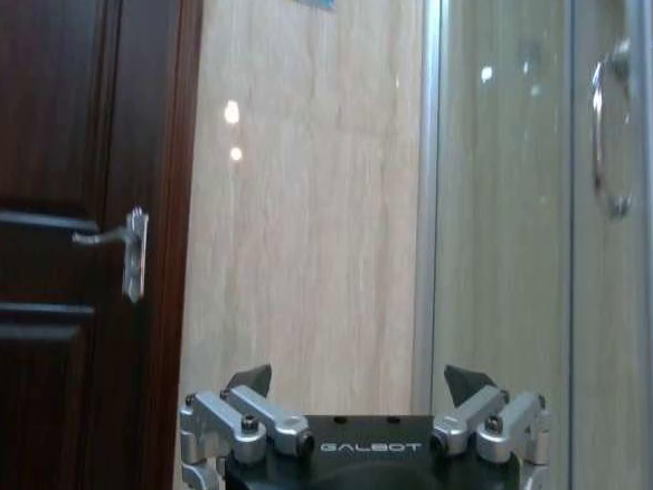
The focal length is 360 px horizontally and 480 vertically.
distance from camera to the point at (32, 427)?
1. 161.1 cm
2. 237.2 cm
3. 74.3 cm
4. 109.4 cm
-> 3. 74.3 cm
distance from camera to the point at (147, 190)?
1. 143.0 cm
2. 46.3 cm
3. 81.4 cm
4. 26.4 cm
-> 3. 81.4 cm
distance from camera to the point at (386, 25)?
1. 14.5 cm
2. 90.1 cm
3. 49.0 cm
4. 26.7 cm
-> 2. 90.1 cm
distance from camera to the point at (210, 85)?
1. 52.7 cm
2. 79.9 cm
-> 2. 79.9 cm
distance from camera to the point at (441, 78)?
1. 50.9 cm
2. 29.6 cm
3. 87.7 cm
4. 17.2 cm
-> 3. 87.7 cm
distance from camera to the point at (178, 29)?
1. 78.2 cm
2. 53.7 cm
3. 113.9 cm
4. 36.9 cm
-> 1. 78.2 cm
